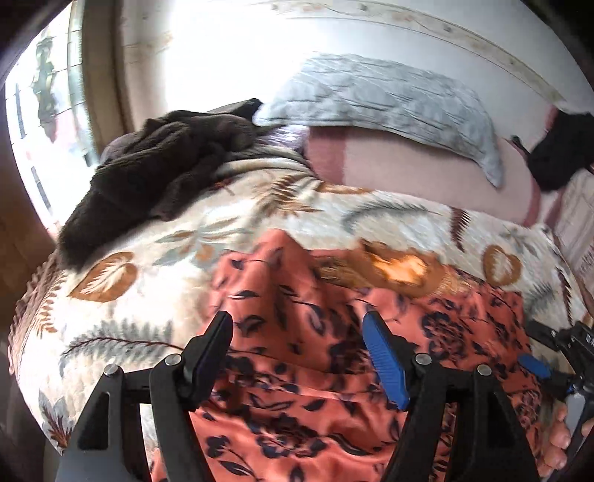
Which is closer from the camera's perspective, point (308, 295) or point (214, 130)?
point (308, 295)

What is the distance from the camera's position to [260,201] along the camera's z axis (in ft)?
1.390

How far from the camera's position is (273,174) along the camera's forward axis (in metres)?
0.508

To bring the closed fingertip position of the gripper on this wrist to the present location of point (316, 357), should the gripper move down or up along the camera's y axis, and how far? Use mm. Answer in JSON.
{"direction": "down", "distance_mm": 63}

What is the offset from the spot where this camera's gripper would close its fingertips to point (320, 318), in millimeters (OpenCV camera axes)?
(24, 25, 80)

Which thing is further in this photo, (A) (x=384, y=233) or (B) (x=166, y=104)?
(B) (x=166, y=104)

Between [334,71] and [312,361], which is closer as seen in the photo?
[312,361]

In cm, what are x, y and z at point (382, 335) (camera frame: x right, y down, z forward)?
(3.7, 3.5, 8.9)

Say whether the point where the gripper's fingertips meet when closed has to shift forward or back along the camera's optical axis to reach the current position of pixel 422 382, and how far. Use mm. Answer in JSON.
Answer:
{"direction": "back", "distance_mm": 71}

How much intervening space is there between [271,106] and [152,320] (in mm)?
475

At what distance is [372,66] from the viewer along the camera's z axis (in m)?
0.440

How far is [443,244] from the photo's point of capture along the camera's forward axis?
1.183 ft

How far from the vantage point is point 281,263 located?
0.225 meters

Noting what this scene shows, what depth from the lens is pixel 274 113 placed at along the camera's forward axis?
43.6 cm

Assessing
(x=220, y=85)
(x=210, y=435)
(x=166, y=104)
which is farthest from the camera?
(x=166, y=104)

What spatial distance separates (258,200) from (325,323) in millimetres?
293

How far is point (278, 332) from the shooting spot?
19.7cm

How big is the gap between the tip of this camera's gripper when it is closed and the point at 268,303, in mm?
73

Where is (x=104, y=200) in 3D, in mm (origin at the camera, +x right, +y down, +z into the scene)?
(-360, -105, 308)

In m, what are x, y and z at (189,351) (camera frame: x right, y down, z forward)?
(-0.042, 0.038, 0.077)

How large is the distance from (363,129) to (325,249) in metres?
0.332

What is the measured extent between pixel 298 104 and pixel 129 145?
400mm

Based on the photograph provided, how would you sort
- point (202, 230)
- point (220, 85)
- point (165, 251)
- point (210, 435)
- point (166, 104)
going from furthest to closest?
point (166, 104) > point (220, 85) > point (202, 230) > point (165, 251) > point (210, 435)

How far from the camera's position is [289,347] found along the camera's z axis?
198mm

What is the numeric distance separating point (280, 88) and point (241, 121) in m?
0.139

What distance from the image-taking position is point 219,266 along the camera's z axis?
0.908 ft

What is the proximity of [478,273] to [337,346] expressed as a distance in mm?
313
